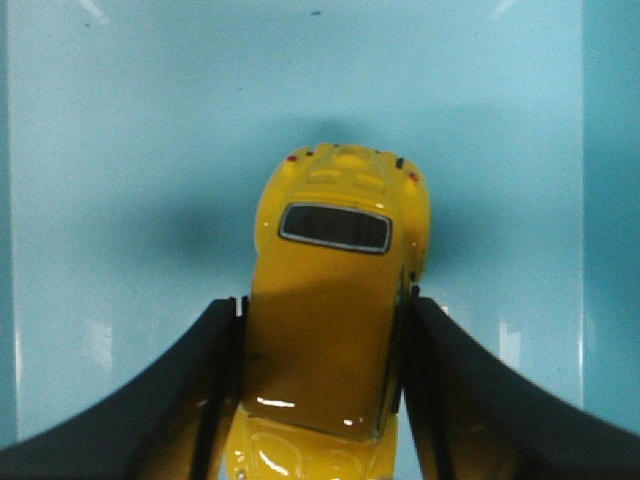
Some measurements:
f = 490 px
how about the surface at <548, 340>, is it farther than 0.3 metres from the camera
(yes/no) -> No.
Give the depth of the surface at <520, 34> relative to the camera. Use a full sentence. -> Measured from the camera, the surface at <520, 34> is 0.19 metres away.
Say which is more distant from the camera: the surface at <165, 402> or the surface at <435, 199>. Use a full sentence. -> Seen from the camera, of the surface at <165, 402> and the surface at <435, 199> the further one is the surface at <435, 199>.
distance camera the surface at <232, 376>
Use a full sentence. -> The distance between the lens and the surface at <232, 376> is 0.11 metres.
Distance, the surface at <232, 376> to the surface at <520, 34>? Use a full sentence. -> The vector from the surface at <232, 376> to the surface at <520, 34> has a length of 0.17 metres.
how far away is the surface at <165, 402> from the surface at <353, 234>
Use a full sentence. -> The direct distance between the surface at <353, 234> and the surface at <165, 402> works out to 0.06 metres.
Quick one: depth of the surface at <375, 335>? Use a full sentence. -> The depth of the surface at <375, 335> is 0.11 metres.
Need depth of the surface at <353, 234> from the camera. Use a full sentence. -> In this image, the depth of the surface at <353, 234> is roughly 0.12 metres.
